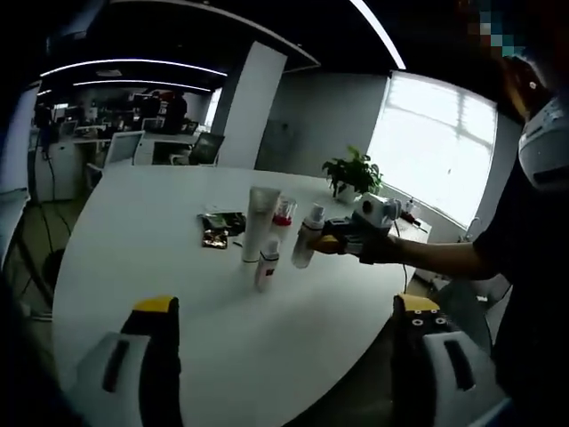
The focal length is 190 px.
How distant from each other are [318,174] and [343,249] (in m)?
2.897

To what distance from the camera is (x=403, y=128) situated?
2045mm

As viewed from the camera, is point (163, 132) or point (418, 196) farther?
point (163, 132)

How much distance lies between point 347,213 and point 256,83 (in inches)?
106.24

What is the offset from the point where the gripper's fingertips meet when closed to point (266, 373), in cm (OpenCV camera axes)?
(-2.7, 17.0, 6.5)

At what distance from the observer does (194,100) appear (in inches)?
187.24

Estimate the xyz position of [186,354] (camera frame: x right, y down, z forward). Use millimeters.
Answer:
(-140, 193, 174)

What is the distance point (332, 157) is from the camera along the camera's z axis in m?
2.871

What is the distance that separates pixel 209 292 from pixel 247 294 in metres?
0.072

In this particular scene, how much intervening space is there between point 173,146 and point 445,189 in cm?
355.2

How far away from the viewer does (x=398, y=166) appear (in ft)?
7.160

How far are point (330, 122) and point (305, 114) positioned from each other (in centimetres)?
59.8

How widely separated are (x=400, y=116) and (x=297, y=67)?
2335 millimetres

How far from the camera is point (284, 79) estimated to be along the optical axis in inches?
135.89

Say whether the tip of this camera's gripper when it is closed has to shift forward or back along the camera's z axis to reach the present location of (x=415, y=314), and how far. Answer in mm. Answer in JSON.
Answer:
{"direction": "back", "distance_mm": 51}

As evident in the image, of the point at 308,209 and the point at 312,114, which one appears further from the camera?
the point at 312,114

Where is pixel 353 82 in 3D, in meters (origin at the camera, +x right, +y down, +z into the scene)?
(1.081, -2.169, 2.405)

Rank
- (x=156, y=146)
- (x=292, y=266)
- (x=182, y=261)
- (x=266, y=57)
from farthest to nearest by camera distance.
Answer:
(x=266, y=57), (x=156, y=146), (x=292, y=266), (x=182, y=261)

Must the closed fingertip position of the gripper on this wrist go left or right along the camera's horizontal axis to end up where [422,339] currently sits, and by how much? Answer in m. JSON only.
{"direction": "right", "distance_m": 0.062}

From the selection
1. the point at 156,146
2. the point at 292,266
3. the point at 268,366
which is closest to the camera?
the point at 268,366

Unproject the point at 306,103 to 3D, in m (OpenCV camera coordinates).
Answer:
(0.346, -2.077, 3.103)

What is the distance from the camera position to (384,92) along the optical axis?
2094 millimetres

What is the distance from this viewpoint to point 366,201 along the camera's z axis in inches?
13.06

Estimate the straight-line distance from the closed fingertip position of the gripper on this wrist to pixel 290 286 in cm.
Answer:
27.1

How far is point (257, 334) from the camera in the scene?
0.819 ft

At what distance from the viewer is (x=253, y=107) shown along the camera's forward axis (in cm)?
266.7

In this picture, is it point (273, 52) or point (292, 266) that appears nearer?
point (292, 266)
